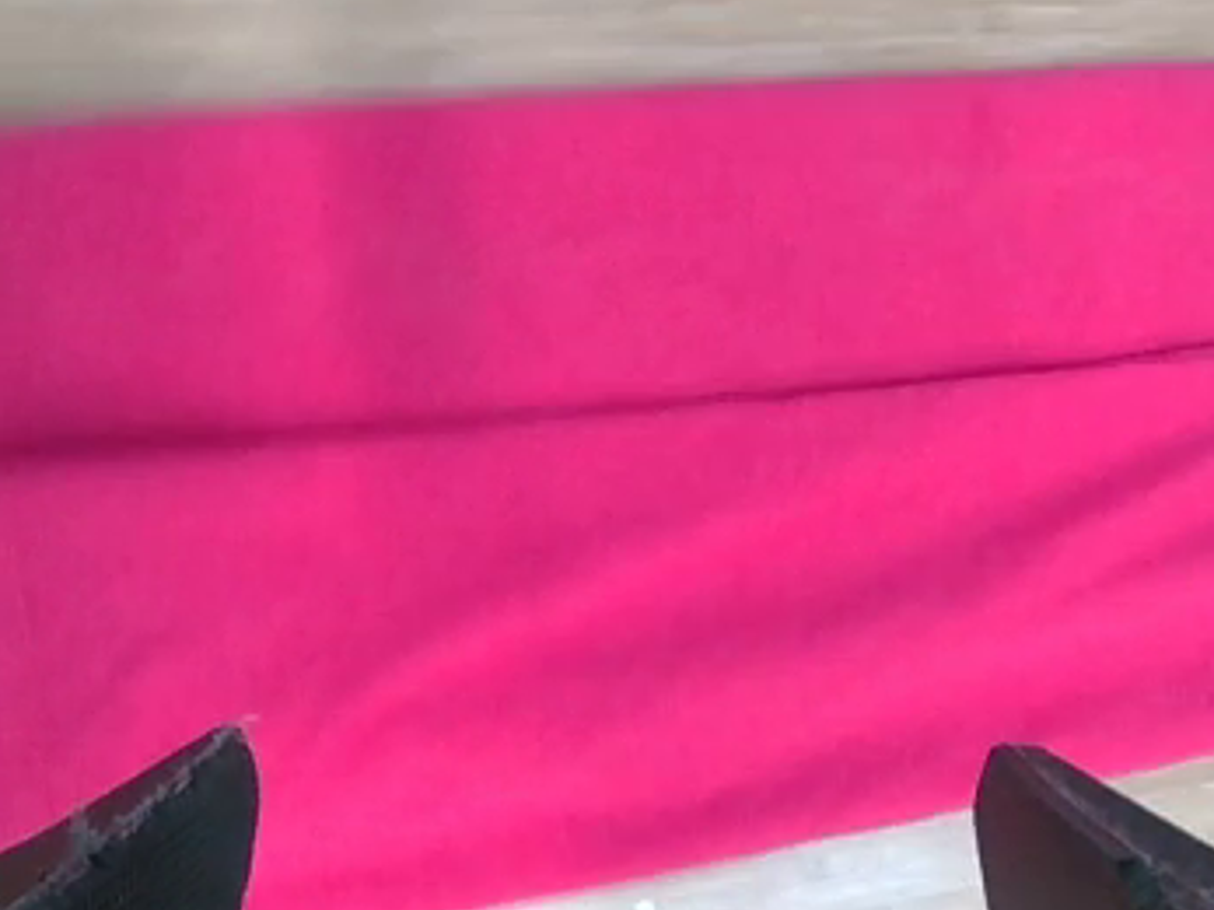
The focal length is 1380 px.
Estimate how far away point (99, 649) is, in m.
0.286
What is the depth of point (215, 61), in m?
0.274
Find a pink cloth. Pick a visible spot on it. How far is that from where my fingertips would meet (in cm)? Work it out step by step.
Where the fingertips would meet: pixel (626, 750), depth ~ 14.9 cm
Pink cloth: pixel (627, 477), depth ~ 31.3 cm
Forward = object depth - fingertip depth = 31.3 - 14.9 = 16.4 cm
Right of the fingertips ~ -0.3 cm
Down from the fingertips ~ -4.2 cm
Distance = sqrt(forward**2 + right**2 + down**2) = sqrt(16.4**2 + (-0.3)**2 + (-4.2)**2) = 16.9 cm
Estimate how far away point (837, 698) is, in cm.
33.3
